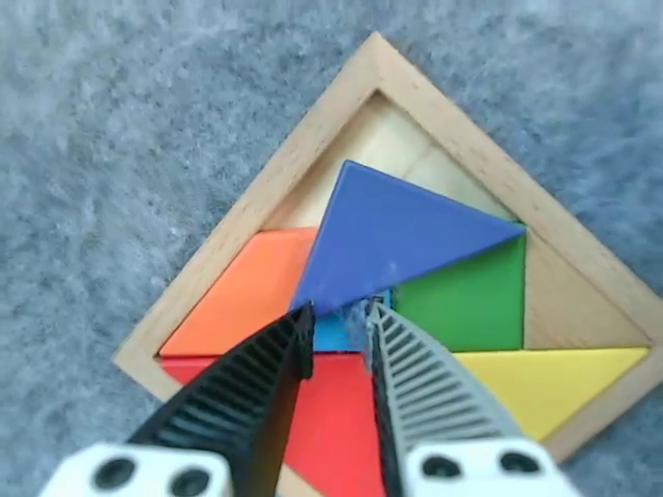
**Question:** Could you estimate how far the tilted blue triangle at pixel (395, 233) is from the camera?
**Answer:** 11.2 cm.

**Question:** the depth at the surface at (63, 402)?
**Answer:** 15.5 cm.

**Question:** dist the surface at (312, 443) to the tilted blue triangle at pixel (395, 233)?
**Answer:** 7.1 cm.

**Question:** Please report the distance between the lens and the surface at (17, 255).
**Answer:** 14.5 cm.

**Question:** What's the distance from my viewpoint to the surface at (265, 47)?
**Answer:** 12.6 cm.

